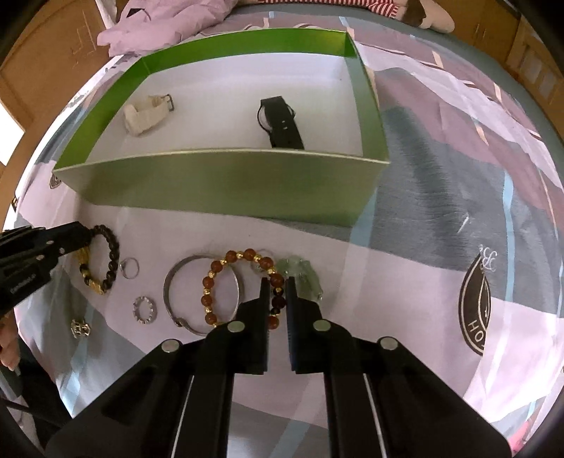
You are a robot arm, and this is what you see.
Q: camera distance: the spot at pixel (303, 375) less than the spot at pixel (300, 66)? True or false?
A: True.
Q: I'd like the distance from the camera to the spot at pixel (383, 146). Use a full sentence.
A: In camera coordinates, the spot at pixel (383, 146) has a depth of 8.8 centimeters.
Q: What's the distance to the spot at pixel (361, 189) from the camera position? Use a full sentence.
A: From where the picture was taken, the spot at pixel (361, 189) is about 10.6 centimeters away.
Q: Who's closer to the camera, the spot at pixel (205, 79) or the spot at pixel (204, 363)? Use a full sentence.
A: Depth-wise, of the spot at pixel (205, 79) and the spot at pixel (204, 363), the nearer is the spot at pixel (204, 363).
